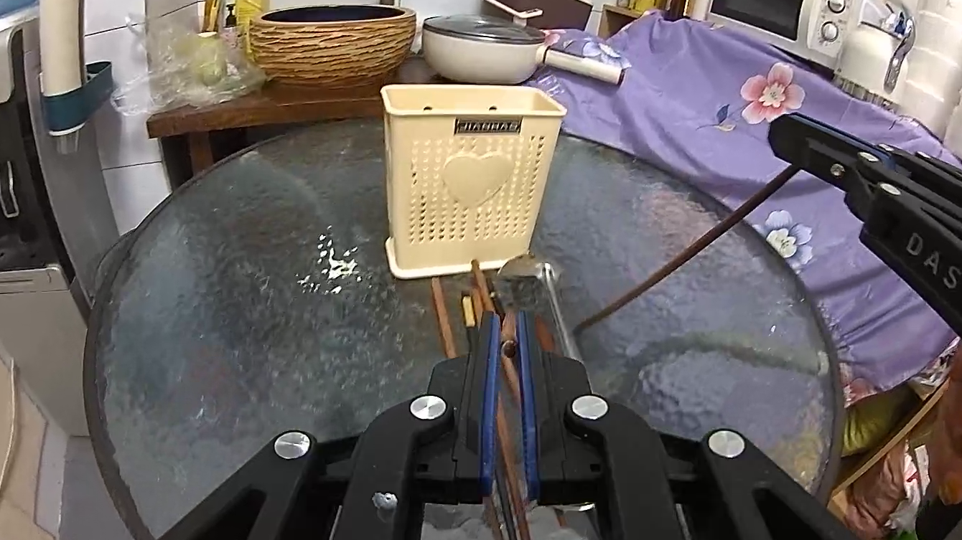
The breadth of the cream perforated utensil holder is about 13.6 cm.
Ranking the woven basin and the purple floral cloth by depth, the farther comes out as the purple floral cloth.
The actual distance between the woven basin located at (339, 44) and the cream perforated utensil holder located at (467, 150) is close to 57.6 cm.
